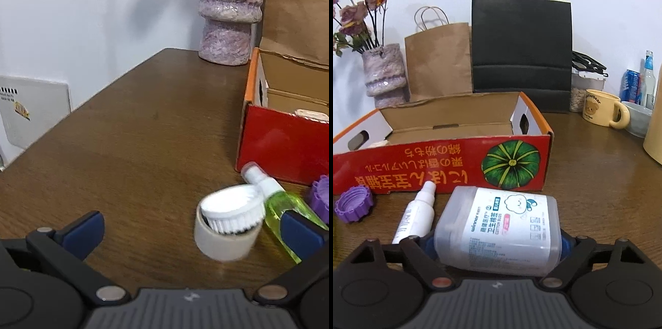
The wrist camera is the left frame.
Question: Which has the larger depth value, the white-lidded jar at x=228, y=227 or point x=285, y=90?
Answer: Point x=285, y=90.

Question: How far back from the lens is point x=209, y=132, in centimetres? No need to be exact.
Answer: 31 cm.

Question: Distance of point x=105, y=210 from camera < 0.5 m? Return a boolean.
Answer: True

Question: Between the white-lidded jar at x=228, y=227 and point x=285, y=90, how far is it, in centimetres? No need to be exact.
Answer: 32 cm.

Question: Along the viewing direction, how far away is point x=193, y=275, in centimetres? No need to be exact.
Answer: 17 cm.

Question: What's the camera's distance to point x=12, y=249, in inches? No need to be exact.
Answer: 3 in.

